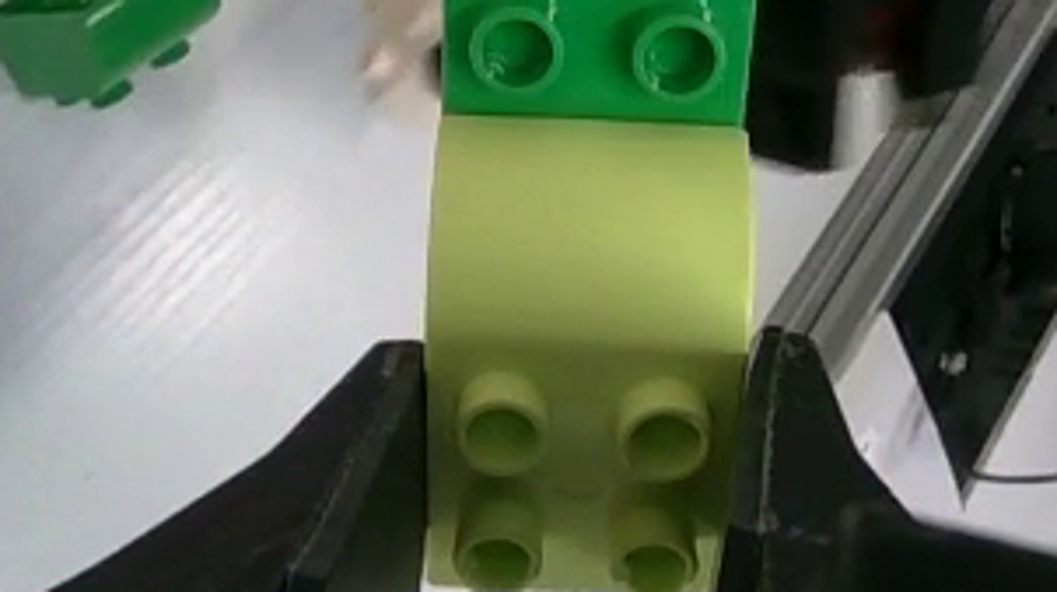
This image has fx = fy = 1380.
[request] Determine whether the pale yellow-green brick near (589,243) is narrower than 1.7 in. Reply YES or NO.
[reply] YES
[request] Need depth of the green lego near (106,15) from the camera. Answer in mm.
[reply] 256 mm
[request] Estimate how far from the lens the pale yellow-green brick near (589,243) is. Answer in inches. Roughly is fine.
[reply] 5 in
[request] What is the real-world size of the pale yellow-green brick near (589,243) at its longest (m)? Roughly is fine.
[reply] 0.05 m
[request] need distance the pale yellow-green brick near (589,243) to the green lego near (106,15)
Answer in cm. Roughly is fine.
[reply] 15 cm
